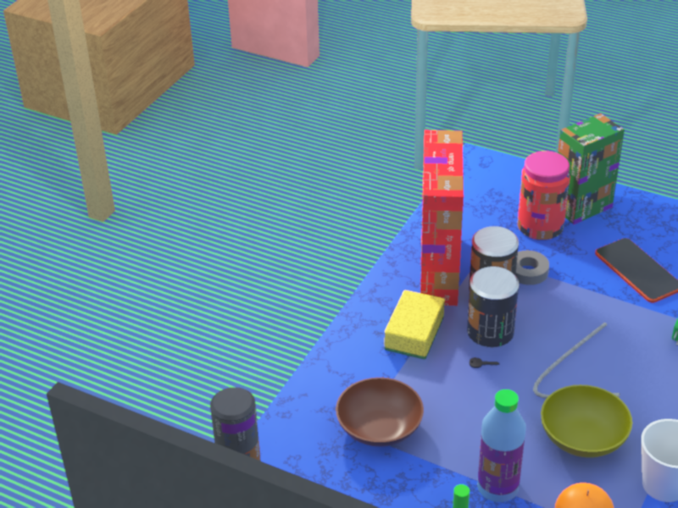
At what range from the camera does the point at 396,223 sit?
10.609ft

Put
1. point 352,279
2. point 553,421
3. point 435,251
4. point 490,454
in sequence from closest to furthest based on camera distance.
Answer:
point 490,454
point 553,421
point 435,251
point 352,279

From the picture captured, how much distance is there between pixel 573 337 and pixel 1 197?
75.28 inches

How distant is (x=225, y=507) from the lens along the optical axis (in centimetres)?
128.5

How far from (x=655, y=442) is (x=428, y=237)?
46.3cm

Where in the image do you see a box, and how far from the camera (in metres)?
[591,165], 2.102 metres

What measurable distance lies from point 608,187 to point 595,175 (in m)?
0.053

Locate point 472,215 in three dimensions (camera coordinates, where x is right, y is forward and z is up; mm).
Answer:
(235, 2197, 68)

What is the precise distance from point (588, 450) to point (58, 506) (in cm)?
125.4

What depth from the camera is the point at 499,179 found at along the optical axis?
2.278 m

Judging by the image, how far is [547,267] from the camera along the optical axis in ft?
6.742

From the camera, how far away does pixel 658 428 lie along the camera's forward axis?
5.599ft

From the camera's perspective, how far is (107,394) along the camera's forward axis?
2782 millimetres

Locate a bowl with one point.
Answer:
(586, 420)

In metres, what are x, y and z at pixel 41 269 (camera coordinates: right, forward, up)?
(-0.743, 3.118, -0.039)

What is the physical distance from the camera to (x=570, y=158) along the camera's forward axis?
2.107m

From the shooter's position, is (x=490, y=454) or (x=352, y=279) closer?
(x=490, y=454)

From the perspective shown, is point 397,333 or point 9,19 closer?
point 397,333

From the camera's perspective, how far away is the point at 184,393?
278.2cm
